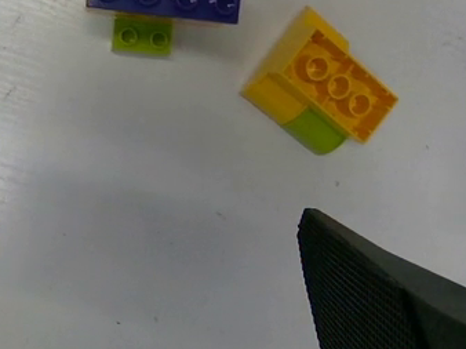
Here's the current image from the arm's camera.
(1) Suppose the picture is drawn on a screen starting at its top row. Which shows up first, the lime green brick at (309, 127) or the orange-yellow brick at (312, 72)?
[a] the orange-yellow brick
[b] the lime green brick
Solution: a
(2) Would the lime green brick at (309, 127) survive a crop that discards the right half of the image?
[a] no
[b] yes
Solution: a
